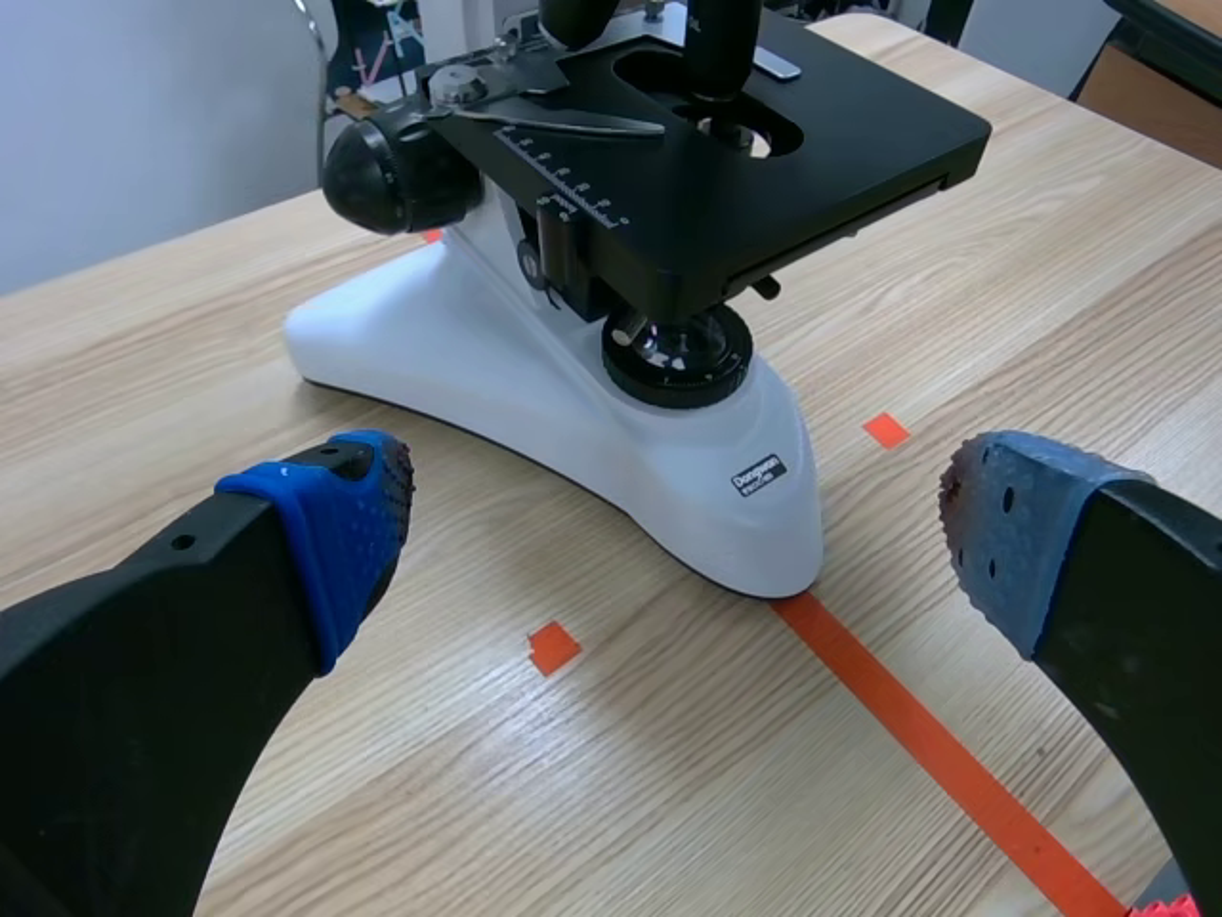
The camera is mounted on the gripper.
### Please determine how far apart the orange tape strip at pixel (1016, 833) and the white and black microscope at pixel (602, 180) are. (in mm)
277

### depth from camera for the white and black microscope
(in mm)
212

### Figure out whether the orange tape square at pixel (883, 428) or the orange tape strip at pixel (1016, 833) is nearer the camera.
orange tape strip

